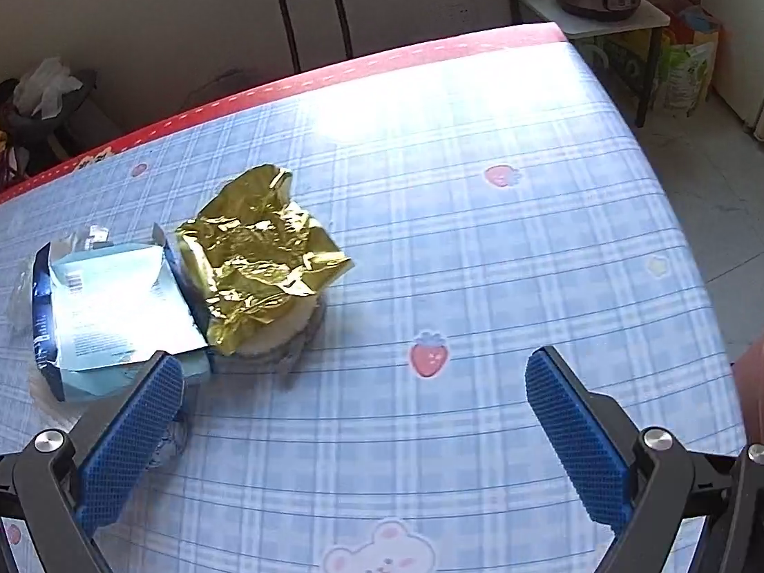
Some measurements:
Prompt: I'm wondering whether the gold foil wrapper at (255, 251) is less wide than 6 inches.
Response: yes

Prompt: Depth to the gold foil wrapper at (255, 251), please. In inches, please.
Response: 12.9 inches

Prompt: Estimate, in the real 3D scene, the distance from the gold foil wrapper at (255, 251) to the white plastic bag at (41, 89). In inches, please.
Response: 43.9 inches

